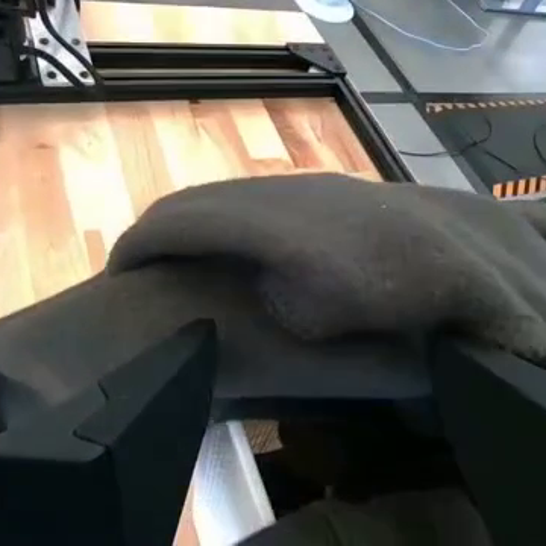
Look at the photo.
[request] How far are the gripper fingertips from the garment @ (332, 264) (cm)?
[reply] It's 2.2 centimetres.
